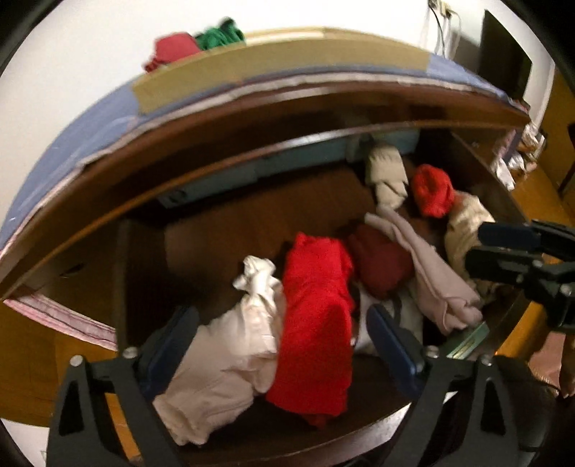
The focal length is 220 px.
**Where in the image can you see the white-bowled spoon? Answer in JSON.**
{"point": null}

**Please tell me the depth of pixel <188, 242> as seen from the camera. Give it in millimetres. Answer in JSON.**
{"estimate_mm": 252}

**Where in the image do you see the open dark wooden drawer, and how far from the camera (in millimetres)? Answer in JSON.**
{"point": [230, 223], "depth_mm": 263}

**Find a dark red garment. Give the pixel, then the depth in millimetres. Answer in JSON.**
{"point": [381, 262], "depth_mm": 156}

